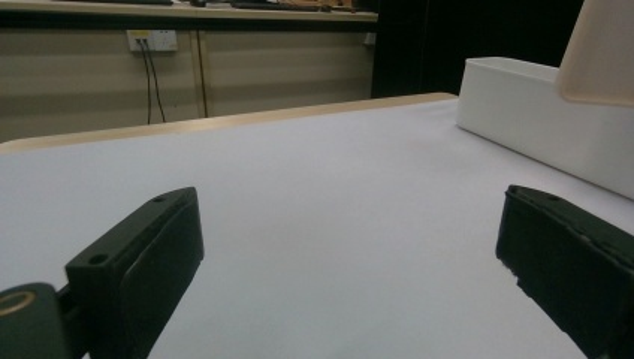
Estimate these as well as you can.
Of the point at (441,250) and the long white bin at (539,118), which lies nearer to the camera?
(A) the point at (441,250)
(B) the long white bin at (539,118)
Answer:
A
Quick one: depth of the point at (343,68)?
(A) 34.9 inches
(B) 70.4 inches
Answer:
B
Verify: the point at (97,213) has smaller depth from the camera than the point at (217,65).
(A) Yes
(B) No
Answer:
A
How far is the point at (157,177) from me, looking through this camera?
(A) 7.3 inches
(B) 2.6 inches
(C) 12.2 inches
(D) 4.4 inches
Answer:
C
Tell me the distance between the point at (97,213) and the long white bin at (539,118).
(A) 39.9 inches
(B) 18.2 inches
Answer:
B
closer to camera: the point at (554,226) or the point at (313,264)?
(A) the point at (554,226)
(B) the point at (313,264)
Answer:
A
